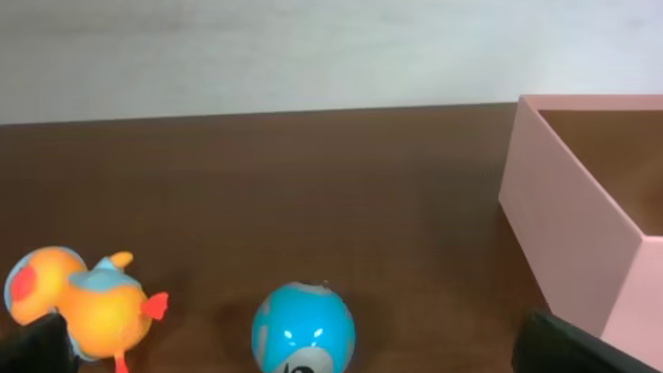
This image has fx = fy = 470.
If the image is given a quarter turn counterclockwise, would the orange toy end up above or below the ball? below
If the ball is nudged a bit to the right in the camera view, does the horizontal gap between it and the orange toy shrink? no
